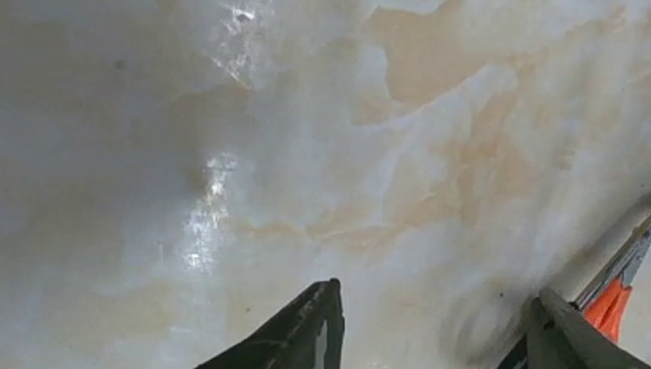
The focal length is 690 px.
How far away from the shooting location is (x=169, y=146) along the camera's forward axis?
158 millimetres

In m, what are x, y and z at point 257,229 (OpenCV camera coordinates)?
(-0.016, 0.011, 0.178)

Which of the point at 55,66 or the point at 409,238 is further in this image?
the point at 409,238

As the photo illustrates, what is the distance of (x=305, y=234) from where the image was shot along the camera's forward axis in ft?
0.612

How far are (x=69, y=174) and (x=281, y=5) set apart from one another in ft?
0.189

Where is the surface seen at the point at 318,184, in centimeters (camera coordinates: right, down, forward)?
(-0.1, 0.0, 18.2)

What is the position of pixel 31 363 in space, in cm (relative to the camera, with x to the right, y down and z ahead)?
(-6.4, 4.0, 16.2)

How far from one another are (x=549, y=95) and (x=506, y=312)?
8.3 centimetres

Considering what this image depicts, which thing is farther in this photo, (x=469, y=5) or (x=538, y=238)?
(x=538, y=238)

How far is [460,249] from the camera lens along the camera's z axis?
0.724 feet

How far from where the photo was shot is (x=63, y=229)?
0.154 meters

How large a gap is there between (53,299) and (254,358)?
2.91 inches

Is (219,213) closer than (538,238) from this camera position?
Yes

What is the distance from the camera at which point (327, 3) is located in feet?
0.539

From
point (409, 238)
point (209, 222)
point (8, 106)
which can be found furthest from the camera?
point (409, 238)

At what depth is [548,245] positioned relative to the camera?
0.802 ft

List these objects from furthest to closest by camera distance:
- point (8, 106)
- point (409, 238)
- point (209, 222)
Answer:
point (409, 238) → point (209, 222) → point (8, 106)

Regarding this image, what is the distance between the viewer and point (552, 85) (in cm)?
21.3

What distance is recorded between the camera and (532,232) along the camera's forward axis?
0.778 feet

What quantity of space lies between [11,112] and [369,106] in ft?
0.267

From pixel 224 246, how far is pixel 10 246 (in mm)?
47

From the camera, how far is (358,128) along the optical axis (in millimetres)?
182
